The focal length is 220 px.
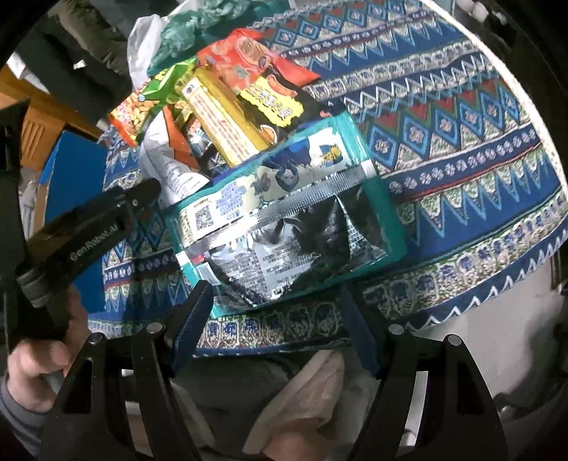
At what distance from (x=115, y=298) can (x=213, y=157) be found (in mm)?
222

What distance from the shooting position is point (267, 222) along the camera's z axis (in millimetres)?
121

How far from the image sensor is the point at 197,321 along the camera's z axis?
0.09m

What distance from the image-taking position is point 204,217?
13.9cm

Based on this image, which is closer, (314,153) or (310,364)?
(314,153)

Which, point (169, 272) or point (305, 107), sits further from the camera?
point (169, 272)

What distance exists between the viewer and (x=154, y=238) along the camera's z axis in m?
0.23

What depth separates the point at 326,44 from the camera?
0.20m

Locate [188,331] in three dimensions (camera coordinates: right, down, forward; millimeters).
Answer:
(-36, 42, 78)

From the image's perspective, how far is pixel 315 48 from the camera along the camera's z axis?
0.20 m

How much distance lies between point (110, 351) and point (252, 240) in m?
0.10

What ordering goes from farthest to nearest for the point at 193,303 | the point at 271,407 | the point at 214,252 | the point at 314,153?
1. the point at 271,407
2. the point at 214,252
3. the point at 314,153
4. the point at 193,303

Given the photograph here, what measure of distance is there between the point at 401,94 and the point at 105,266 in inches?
16.18

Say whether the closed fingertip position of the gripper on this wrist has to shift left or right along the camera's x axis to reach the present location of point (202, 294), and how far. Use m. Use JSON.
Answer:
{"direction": "left", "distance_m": 0.036}

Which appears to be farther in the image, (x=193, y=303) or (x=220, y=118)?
(x=220, y=118)

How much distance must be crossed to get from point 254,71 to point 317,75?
0.233ft

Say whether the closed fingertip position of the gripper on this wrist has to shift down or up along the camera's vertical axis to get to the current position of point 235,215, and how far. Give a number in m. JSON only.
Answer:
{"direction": "up", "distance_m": 0.045}

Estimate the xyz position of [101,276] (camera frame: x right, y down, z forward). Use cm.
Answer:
(-27.6, 7.5, 26.2)

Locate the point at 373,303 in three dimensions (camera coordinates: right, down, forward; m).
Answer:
(0.063, 0.047, 0.124)

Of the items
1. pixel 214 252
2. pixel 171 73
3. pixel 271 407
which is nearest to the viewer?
pixel 214 252

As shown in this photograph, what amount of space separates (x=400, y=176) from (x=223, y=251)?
146mm

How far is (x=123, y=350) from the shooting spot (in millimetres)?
61

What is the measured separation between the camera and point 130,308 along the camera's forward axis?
21.0 centimetres

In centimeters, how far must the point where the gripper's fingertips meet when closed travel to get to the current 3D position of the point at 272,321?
3.1

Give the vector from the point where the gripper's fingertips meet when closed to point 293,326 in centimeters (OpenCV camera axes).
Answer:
(1.1, 2.8, 0.7)

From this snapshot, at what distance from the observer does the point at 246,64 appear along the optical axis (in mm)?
202

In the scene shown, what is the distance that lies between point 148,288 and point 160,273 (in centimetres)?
2.6
